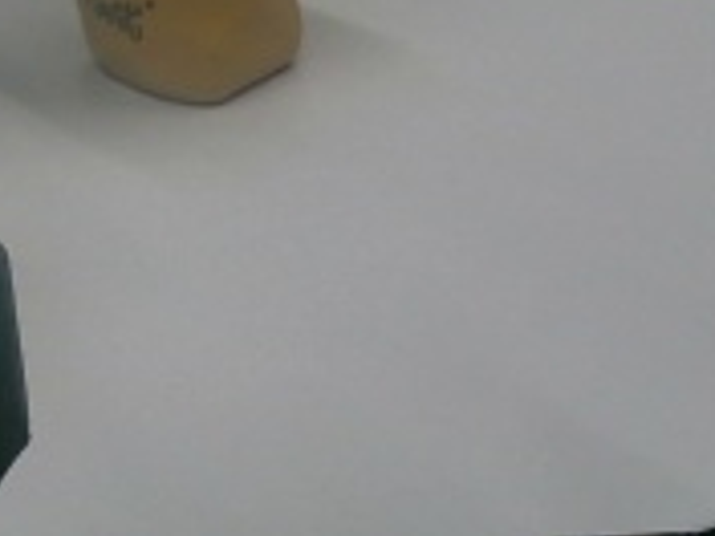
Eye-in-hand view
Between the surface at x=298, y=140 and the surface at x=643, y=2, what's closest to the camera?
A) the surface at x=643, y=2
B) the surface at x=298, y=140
B
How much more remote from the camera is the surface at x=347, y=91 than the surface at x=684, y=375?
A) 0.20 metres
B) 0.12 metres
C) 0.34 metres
B
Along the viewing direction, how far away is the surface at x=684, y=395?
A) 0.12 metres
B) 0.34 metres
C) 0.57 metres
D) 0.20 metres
D
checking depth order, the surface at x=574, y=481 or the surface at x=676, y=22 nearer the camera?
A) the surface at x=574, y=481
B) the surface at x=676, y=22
A
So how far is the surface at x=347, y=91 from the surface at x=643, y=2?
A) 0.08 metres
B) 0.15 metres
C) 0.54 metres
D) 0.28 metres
B
